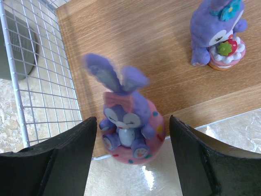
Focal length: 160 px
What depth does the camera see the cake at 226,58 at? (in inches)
The cake at 226,58 lies at roughly 4.9 inches from the camera.
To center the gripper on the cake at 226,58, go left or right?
To reach the cake at 226,58, the hand has to go right.
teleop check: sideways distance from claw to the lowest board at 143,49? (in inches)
The side-to-side move that centers the gripper on the lowest board at 143,49 is 0.4 inches to the right.
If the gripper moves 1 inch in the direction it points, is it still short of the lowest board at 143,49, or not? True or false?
true
